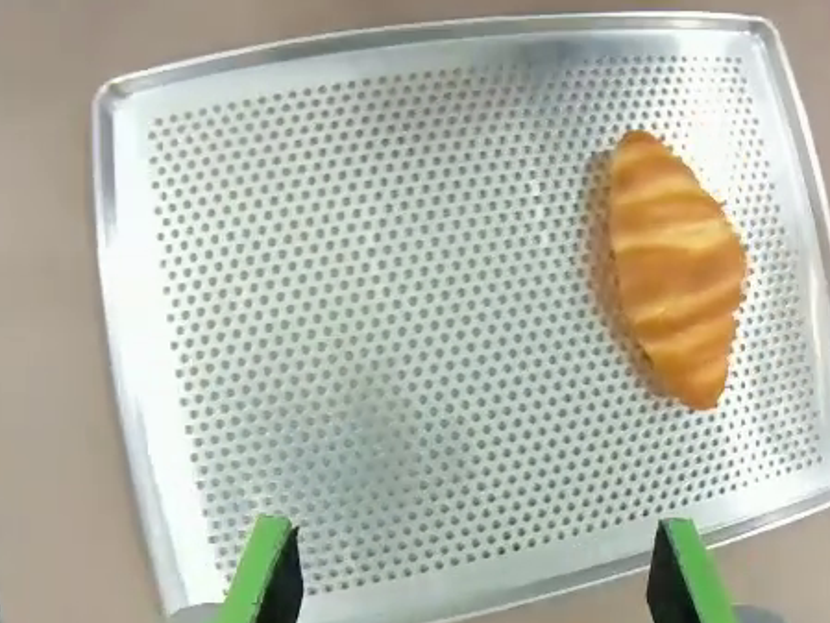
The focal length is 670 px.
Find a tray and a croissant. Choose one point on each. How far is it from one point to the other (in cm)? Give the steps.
Tray: pixel (437, 320), depth ≈ 33.1 cm
Croissant: pixel (675, 261), depth ≈ 30.5 cm
Offset in the image plane ≈ 11.7 cm
Depth offset = 33.1 − 30.5 = 2.6 cm
Total distance = √(offset in the image plane² + depth offset²) = √(11.7² + 2.6²) = 12.0 cm
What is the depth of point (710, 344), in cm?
31.6
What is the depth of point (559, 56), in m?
0.348
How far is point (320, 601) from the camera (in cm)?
31.4
